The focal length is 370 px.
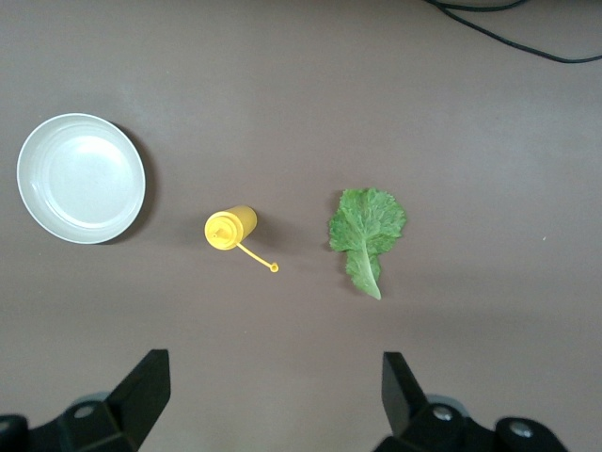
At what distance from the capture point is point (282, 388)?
627mm

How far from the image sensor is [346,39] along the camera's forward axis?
54.6 cm

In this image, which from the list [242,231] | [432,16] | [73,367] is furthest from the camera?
[73,367]

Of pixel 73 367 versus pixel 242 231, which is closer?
pixel 242 231

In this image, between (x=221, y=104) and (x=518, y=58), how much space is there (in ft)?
1.505

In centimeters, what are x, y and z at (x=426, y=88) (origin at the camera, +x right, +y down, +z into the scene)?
(18.9, -21.3, 55.5)

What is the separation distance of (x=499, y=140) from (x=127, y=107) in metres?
0.583

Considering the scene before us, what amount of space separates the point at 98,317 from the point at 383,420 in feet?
1.712

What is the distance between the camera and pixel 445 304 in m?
0.603

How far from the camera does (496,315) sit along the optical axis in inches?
23.78

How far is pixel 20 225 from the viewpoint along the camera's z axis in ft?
1.942

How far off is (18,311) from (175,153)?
1.266 ft

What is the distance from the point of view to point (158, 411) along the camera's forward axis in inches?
5.54

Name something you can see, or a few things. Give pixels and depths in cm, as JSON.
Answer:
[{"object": "green lettuce leaf", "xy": [367, 227], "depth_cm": 56.5}, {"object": "yellow squeeze bottle", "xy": [230, 229], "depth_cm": 43.6}, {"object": "beige-white plate", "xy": [81, 178], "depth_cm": 57.3}]

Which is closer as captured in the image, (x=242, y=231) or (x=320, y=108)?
(x=242, y=231)

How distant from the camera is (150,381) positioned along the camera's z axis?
0.132m

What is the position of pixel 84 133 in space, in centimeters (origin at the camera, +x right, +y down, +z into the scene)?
(-34.0, -14.6, 55.9)

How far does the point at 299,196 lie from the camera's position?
1.906 ft
